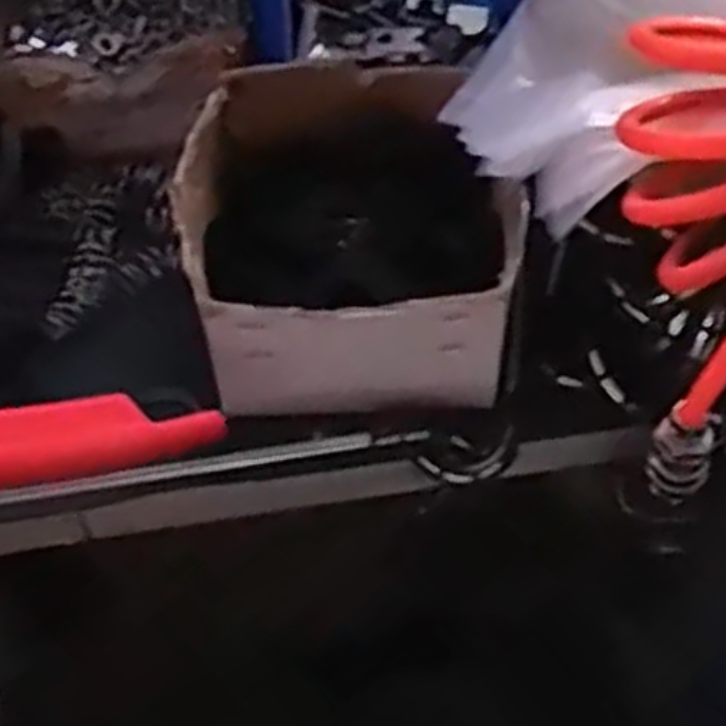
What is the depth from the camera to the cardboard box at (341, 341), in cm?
51.3
